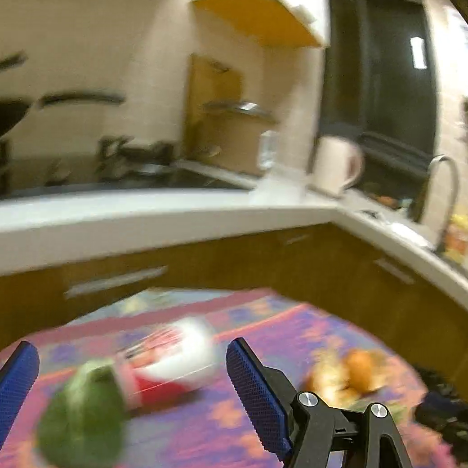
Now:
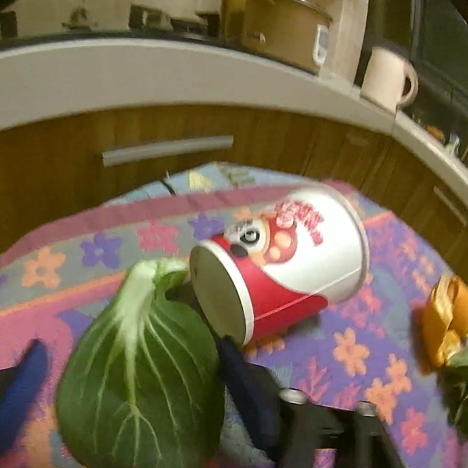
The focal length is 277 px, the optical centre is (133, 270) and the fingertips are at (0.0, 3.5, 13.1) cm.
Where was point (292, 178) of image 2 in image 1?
[211, 293]
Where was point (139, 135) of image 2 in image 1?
[95, 271]
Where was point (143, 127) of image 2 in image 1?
[96, 269]
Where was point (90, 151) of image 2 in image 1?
[60, 285]
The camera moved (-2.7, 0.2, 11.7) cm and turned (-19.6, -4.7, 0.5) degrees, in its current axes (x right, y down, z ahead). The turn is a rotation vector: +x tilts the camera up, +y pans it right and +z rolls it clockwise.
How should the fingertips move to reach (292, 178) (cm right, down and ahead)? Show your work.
Match in image 1: (211, 293)
Lens distortion: too large to triangulate
Depth: about 24.7 cm
Right of the camera: about 16.9 cm
Down from the camera: about -9.8 cm
From the fingertips = (right, down, depth) - fingertips = (16.9, -9.8, 24.7) - (0.0, 3.5, 13.1) = (16.9, -13.3, 11.6) cm
Would closing now pinch that exact spot? no
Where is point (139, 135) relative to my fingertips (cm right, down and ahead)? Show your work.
Match in image 1: (95, 271)
Lens distortion: too large to triangulate
Depth: about 21.3 cm
Right of the camera: about 0.5 cm
Down from the camera: about -11.4 cm
From the fingertips = (right, down, depth) - fingertips = (0.5, -11.4, 21.3) - (0.0, 3.5, 13.1) = (0.5, -14.9, 8.2) cm
Would closing now pinch that exact spot? no
